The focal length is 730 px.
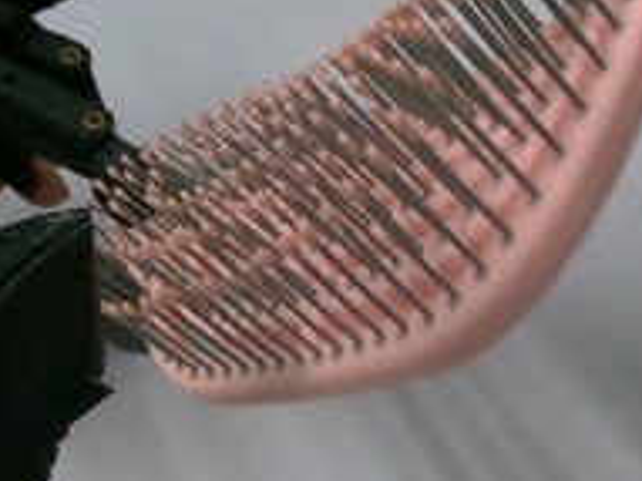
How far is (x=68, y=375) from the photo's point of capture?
0.083 meters

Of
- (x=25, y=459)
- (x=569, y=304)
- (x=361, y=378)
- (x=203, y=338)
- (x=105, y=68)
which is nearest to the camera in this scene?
(x=25, y=459)

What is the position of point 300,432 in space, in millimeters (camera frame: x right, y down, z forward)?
(-5, 58, 228)

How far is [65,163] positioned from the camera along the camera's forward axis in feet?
0.642

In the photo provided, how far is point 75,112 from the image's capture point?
18.7cm

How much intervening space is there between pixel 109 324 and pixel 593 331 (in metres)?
0.137

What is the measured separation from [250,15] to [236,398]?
0.299 meters

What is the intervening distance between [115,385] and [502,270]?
0.208m

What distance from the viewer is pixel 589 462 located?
0.195m

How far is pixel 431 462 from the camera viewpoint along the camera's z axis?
209 mm

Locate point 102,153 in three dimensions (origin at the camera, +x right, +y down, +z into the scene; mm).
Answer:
(-55, -22, 189)

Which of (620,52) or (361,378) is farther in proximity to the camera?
(361,378)

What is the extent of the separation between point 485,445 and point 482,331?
0.448 ft

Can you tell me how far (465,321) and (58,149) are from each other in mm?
143

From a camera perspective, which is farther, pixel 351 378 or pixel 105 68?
pixel 105 68

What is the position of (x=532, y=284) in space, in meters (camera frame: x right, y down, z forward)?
(0.023, 0.005, 0.078)

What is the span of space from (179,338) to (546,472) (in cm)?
11.4

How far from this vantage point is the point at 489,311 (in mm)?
80

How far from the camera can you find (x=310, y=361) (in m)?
0.107

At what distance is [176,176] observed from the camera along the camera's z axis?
16.3 cm

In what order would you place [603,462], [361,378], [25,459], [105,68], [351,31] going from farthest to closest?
[105,68] → [351,31] → [603,462] → [361,378] → [25,459]

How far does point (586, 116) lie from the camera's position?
7.6 cm
